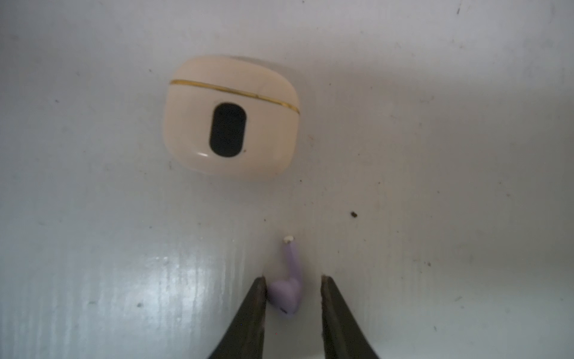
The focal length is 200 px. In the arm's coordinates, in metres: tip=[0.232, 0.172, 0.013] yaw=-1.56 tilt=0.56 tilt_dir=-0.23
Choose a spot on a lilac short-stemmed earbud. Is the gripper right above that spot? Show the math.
Lilac short-stemmed earbud: at (288, 285)
Spot straight below the gripper: (292, 287)
Gap right in the image ≈ -0.001 m
Gap up in the image ≈ 0.001 m
Image right, in the arm's axes = (cos(yaw), sin(yaw)) = (cos(-1.56), sin(-1.56)) = (0.011, -1.000)
Image up, in the arm's axes = (-sin(yaw), cos(yaw)) = (1.000, 0.011)
Move = gap right × image right + gap up × image up = -0.001 × (0.011, -1.000) + 0.001 × (1.000, 0.011) = (0.001, 0.001) m
Target = tip + move = (0.232, 0.172) + (0.001, 0.001) = (0.233, 0.173) m
Length of the move = √(0.001² + 0.001²) = 0.001 m
Lined up (within 0.02 m)? 0.001 < 0.02, so yes
